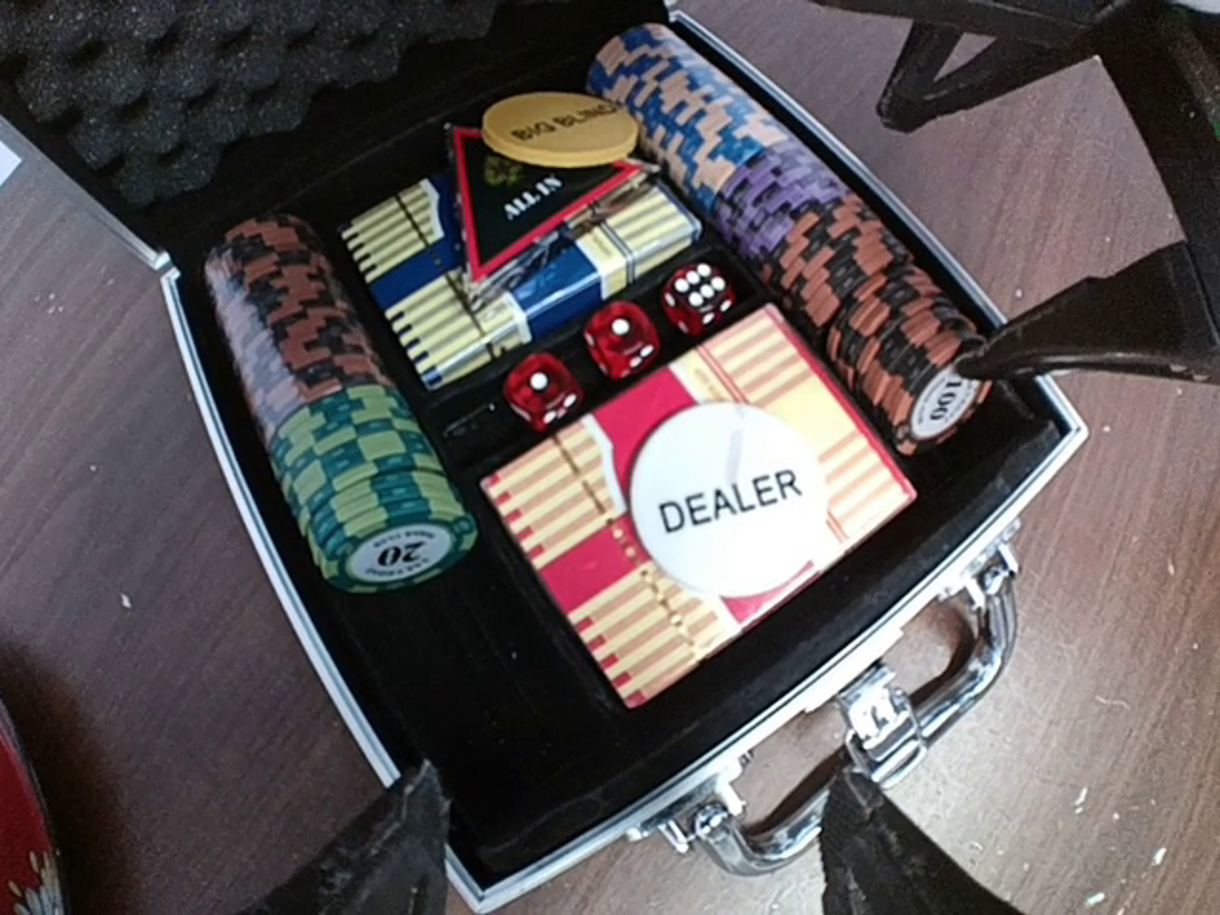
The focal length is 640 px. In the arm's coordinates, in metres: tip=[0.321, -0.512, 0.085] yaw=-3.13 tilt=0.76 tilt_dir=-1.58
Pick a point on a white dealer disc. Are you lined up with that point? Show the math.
White dealer disc: pixel (727, 481)
Going straight down, the gripper lands at: (629, 782)
Offset right in the image ≈ 0.023 m
Offset up in the image ≈ 0.068 m
Image right, in the arm's axes = (cos(yaw), sin(yaw)) = (cos(-3.13), sin(-3.13)) = (-1.000, -0.012)
Image up, in the arm's axes = (-sin(yaw), cos(yaw)) = (0.012, -1.000)
Move = offset right · image right + offset up · image up = 0.023 · (-1.000, -0.012) + 0.068 · (0.012, -1.000) = (-0.022, -0.068) m
Goal = tip + move = (0.321, -0.512) + (-0.022, -0.068) = (0.299, -0.580) m
Length of the move = √((-0.022)² + (-0.068)²) = 0.071 m
Lined up (within 0.02 m)? 0.071 ≥ 0.02, so no
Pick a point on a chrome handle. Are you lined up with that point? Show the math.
Chrome handle: pixel (891, 732)
Going straight down, the gripper lands at: (629, 782)
Offset right in the image ≈ 0.064 m
Offset up in the image ≈ 0.006 m
Image right, in the arm's axes = (cos(yaw), sin(yaw)) = (cos(-3.13), sin(-3.13)) = (-1.000, -0.012)
Image up, in the arm's axes = (-sin(yaw), cos(yaw)) = (0.012, -1.000)
Move = offset right · image right + offset up · image up = 0.064 · (-1.000, -0.012) + 0.006 · (0.012, -1.000) = (-0.064, -0.007) m
Goal = tip + move = (0.321, -0.512) + (-0.064, -0.007) = (0.257, -0.519) m
Length of the move = √((-0.064)² + (-0.007)²) = 0.064 m
Lined up (within 0.02 m)? 0.064 ≥ 0.02, so no
